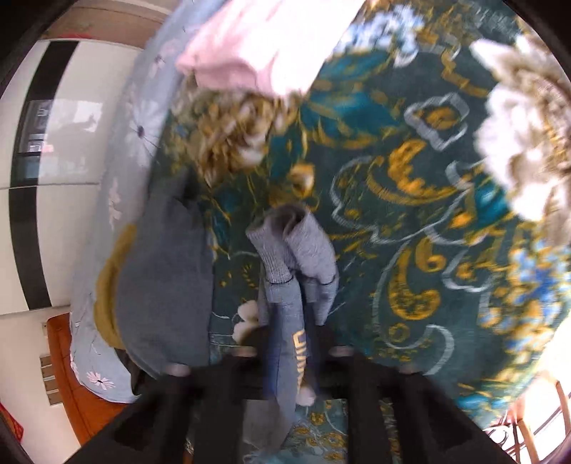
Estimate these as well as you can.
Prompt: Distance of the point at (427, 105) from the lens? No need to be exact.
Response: approx. 13 centimeters

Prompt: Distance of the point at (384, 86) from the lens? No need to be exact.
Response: approx. 15 centimeters

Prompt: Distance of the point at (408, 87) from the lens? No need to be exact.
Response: approx. 13 centimeters

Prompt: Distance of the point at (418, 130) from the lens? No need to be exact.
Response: approx. 14 centimeters

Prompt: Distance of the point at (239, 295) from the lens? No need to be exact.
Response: approx. 28 centimeters

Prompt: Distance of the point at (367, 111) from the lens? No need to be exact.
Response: approx. 16 centimeters

